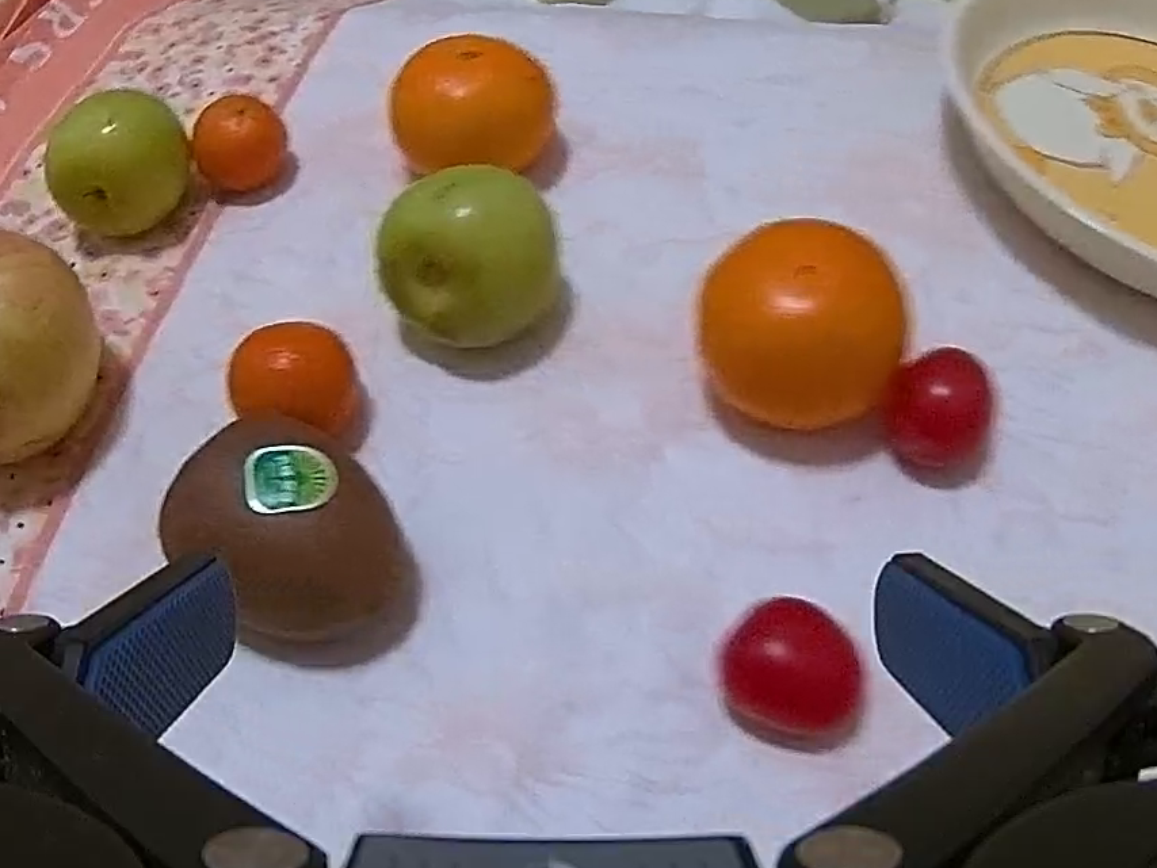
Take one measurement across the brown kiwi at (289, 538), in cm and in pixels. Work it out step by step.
Real size ≈ 6.0 cm
Edge pixels: (199, 447), (370, 619)
Size in pixels = √((370 − 199)² + (619 − 447)²) = 243 px
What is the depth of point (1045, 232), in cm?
31.0
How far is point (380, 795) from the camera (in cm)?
22.0
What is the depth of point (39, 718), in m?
0.071
